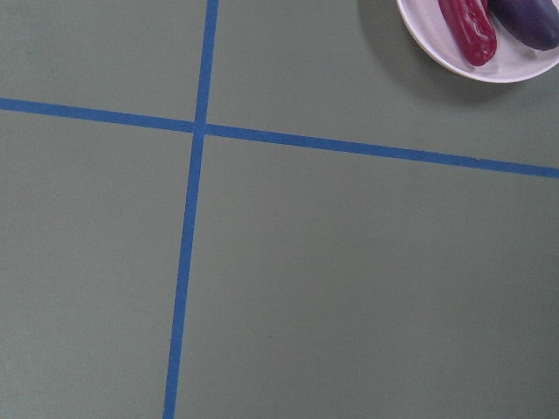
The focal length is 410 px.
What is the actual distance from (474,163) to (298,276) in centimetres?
20.4

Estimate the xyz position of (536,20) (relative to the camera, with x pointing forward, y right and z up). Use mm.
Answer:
(359, 229, 170)

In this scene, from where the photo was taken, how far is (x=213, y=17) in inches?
14.46

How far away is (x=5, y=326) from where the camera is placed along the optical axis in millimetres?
352

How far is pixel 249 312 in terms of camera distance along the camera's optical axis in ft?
1.226

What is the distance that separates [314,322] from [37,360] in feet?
0.814

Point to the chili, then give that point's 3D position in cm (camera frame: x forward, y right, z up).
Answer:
[466,25], at (36.1, 16.7, 16.6)

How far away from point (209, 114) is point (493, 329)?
13.52 inches

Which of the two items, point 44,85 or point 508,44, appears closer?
point 44,85

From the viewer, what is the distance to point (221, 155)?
370 mm

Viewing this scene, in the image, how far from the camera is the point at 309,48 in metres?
0.376

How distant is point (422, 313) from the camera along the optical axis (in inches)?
15.40

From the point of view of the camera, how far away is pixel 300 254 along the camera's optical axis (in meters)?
0.378

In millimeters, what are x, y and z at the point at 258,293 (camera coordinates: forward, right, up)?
(375, -19, -76)

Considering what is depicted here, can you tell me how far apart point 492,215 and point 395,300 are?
0.128 meters

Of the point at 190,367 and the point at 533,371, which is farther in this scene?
the point at 533,371

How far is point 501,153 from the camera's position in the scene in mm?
397
